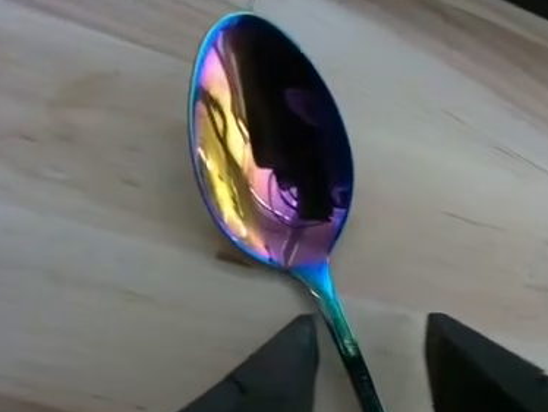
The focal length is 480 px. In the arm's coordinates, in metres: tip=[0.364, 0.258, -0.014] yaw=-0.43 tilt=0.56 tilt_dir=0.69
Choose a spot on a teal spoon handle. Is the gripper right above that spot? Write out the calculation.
Teal spoon handle: pixel (312, 274)
Going straight down, the gripper lands at: (369, 333)
Gap right in the image ≈ -0.014 m
Gap up in the image ≈ 0.013 m
Image right, in the arm's axes = (cos(yaw), sin(yaw)) = (cos(-0.43), sin(-0.43)) = (0.909, -0.417)
Image up, in the arm's axes = (-sin(yaw), cos(yaw)) = (0.417, 0.909)
Move = gap right × image right + gap up × image up = -0.014 × (0.909, -0.417) + 0.013 × (0.417, 0.909) = (-0.007, 0.018) m
Goal = tip + move = (0.364, 0.258) + (-0.007, 0.018) = (0.357, 0.276) m
Length of the move = √((-0.007)² + 0.018²) = 0.019 m
Lined up (within 0.02 m)? 0.019 < 0.02, so yes
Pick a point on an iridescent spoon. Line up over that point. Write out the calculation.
Iridescent spoon: pixel (270, 144)
Going straight down, the gripper lands at: (369, 333)
Gap right in the image ≈ -0.025 m
Gap up in the image ≈ 0.040 m
Image right, in the arm's axes = (cos(yaw), sin(yaw)) = (cos(-0.43), sin(-0.43)) = (0.909, -0.417)
Image up, in the arm's axes = (-sin(yaw), cos(yaw)) = (0.417, 0.909)
Move = gap right × image right + gap up × image up = -0.025 × (0.909, -0.417) + 0.040 × (0.417, 0.909) = (-0.006, 0.047) m
Goal = tip + move = (0.364, 0.258) + (-0.006, 0.047) = (0.358, 0.305) m
Length of the move = √((-0.006)² + 0.047²) = 0.047 m
Lined up to begin with (within 0.02 m)? 0.047 ≥ 0.02, so no
